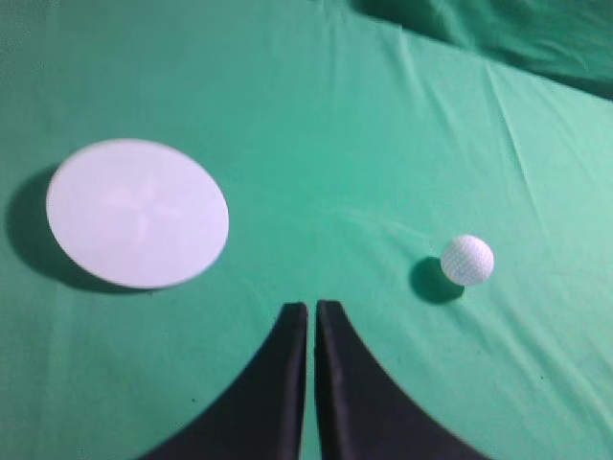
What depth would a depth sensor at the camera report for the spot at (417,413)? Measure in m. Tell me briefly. Somewhere near 0.073m.
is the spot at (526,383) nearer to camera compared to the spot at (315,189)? Yes
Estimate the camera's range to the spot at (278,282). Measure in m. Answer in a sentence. It's 0.338m away.
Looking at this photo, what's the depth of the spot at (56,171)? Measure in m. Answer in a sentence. It's about 0.335m away.
